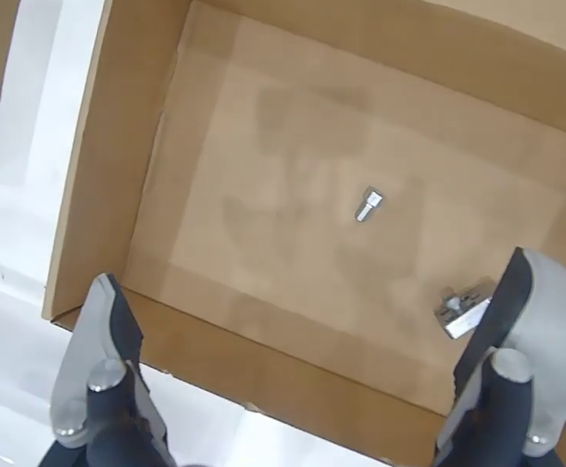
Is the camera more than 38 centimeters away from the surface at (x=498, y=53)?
No.

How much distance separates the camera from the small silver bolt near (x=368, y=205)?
22.9 centimeters.

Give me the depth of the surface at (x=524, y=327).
8.2 centimeters.

